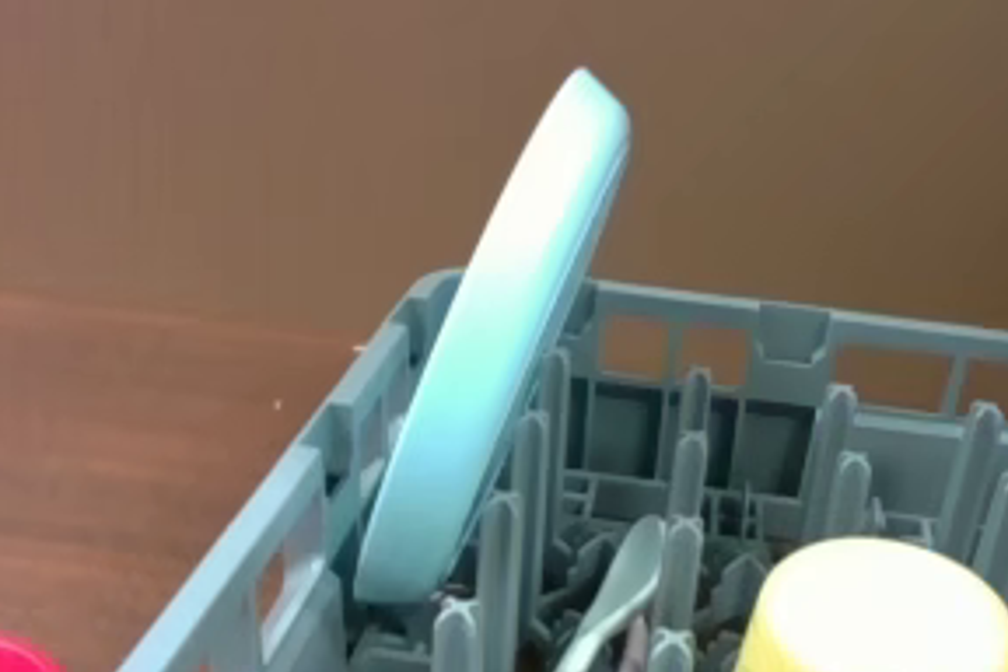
1. With the gripper opened to 5 centimeters, will the plate located at <544, 229> fit between the fingers? Write 1 for yes and 0 for no.
1
2. Work out how far the plate located at <544, 229> is from the camera's viewpoint. Measure in cm.
About 29 centimeters.
3. Length of the plate located at <544, 229>, in cm?
About 15 centimeters.
